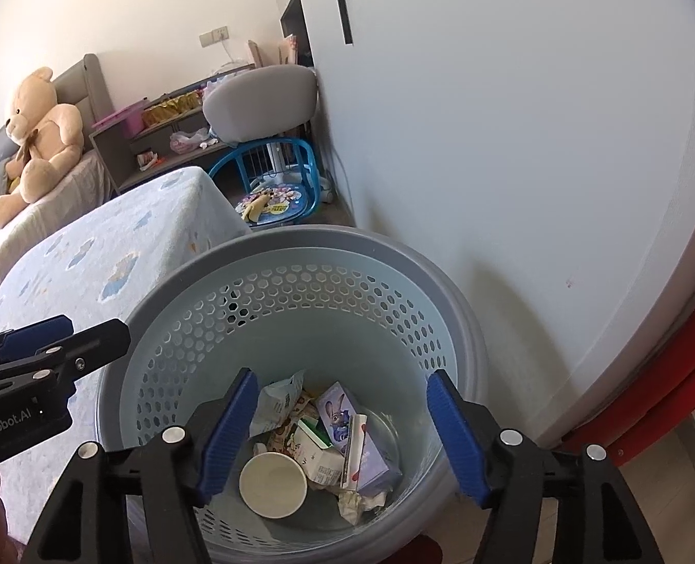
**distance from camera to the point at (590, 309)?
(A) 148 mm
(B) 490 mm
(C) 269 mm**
(A)

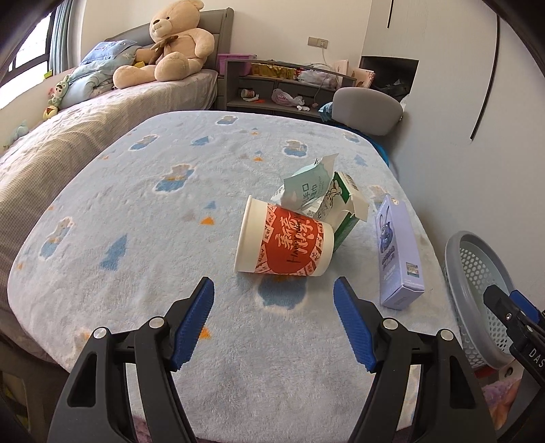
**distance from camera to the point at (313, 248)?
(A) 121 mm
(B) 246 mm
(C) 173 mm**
(C)

